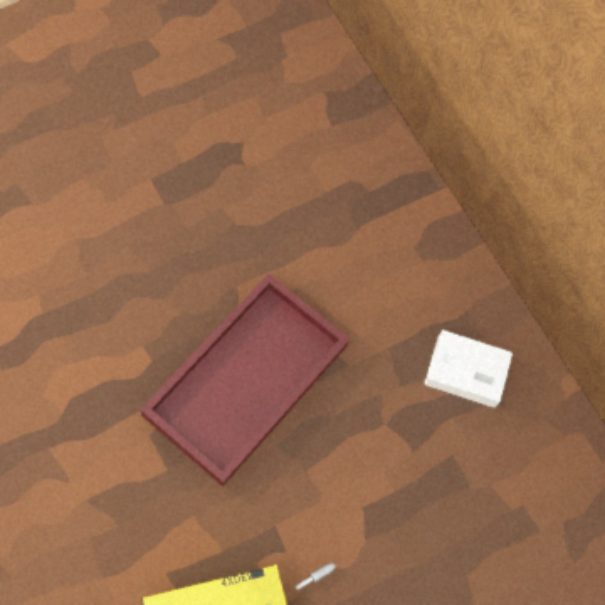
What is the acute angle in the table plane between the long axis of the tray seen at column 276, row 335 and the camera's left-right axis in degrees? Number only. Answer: 50
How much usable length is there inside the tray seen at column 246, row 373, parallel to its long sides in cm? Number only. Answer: 17.1
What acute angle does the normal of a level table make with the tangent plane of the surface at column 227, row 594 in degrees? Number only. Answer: 90
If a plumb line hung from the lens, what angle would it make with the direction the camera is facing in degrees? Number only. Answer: 21
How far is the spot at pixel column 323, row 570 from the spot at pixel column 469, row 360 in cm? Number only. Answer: 24.5
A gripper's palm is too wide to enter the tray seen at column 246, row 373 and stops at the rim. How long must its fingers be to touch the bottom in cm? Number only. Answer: 1.6
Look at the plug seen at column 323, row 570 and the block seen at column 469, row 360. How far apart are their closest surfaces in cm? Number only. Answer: 19.6
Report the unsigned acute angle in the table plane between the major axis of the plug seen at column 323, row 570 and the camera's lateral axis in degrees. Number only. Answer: 32
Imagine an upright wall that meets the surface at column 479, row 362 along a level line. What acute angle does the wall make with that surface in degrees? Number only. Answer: 90
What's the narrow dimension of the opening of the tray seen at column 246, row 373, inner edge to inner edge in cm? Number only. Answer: 8.9
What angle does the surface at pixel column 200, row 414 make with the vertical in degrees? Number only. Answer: 90
